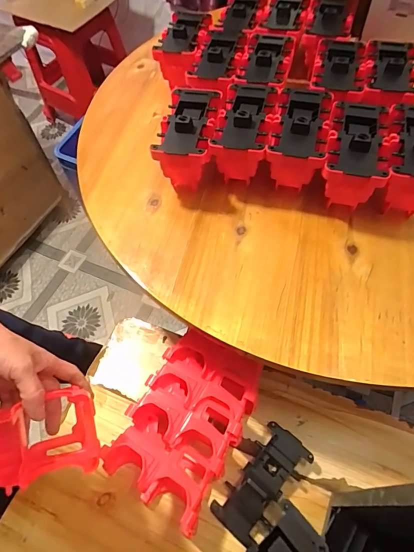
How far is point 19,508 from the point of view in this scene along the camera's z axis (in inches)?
19.61

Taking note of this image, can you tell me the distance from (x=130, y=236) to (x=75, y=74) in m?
1.259

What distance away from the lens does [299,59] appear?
0.706 meters

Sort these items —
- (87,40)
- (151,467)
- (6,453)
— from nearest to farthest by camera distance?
(6,453) < (151,467) < (87,40)

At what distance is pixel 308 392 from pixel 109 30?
5.462 feet

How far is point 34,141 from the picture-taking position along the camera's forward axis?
4.052 feet

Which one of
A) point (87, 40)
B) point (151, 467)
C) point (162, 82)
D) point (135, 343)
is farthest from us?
point (87, 40)

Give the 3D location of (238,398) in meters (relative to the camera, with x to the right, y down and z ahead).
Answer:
(0.044, 0.173, 0.505)

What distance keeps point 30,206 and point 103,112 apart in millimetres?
695

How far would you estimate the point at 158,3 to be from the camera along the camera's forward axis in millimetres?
1574

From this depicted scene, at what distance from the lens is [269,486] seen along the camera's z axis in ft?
1.627

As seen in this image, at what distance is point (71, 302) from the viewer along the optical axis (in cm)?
126.8

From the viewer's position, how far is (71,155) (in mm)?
1093

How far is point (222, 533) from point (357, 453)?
22.2 centimetres

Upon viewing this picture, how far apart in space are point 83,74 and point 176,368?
1.381 meters

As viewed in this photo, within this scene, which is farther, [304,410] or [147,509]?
[304,410]

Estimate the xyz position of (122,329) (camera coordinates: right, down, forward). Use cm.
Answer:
(-15.1, 9.6, 63.8)

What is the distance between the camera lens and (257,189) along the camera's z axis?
0.562 m

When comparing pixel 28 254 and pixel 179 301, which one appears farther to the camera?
pixel 28 254

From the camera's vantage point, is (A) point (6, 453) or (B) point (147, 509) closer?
(A) point (6, 453)

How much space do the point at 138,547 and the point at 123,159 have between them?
583mm

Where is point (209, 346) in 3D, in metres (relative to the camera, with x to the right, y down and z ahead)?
(0.003, 0.107, 0.542)

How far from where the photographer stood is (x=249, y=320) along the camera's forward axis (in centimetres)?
44.7
